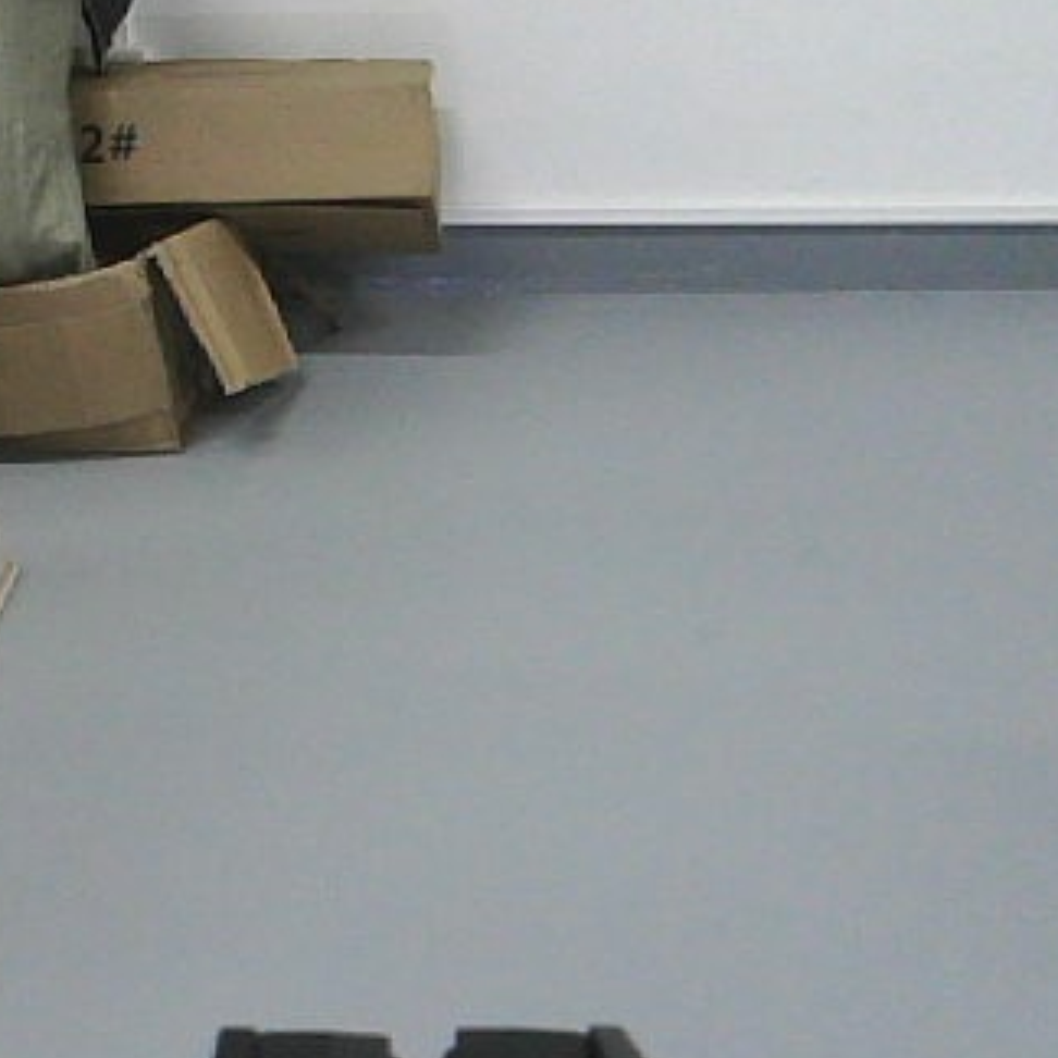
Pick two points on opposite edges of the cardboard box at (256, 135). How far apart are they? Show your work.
True size: about 26.1 cm
Endpoints: (256, 60), (256, 243)
Apparent size = 243 - 60 = 183 px
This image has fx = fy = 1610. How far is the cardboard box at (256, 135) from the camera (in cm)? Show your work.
Depth = focal length * true size / apparent size = 1610 * 26.1 / 183 = 229.6 cm
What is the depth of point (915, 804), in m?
1.566
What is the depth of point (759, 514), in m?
2.035
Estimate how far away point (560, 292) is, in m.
2.637
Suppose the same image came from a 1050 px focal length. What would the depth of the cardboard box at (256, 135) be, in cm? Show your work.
Depth = focal length * true size / apparent size = 1050 * 26.1 / 183 = 149.8 cm
